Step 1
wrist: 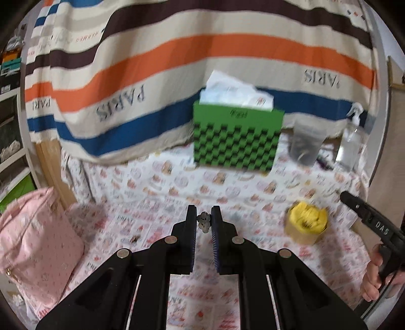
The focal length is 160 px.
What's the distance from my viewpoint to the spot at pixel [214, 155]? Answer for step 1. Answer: Around 13 in
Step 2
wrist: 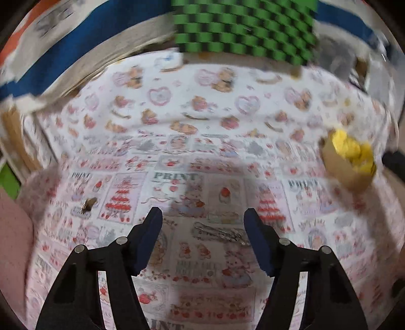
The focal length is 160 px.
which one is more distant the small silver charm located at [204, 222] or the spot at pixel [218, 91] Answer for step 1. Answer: The spot at pixel [218, 91]
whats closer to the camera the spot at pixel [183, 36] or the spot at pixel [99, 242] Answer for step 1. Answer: The spot at pixel [183, 36]
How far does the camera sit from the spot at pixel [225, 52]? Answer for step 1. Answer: Around 11 in
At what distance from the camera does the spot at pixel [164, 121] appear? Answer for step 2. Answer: Around 9 in
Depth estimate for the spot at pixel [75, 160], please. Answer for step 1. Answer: Around 16 in
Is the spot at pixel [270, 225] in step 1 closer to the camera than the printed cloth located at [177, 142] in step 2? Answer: Nope
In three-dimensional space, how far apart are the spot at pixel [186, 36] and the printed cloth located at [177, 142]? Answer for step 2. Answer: Around 6 in
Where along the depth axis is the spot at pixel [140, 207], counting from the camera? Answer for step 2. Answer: Around 6 in
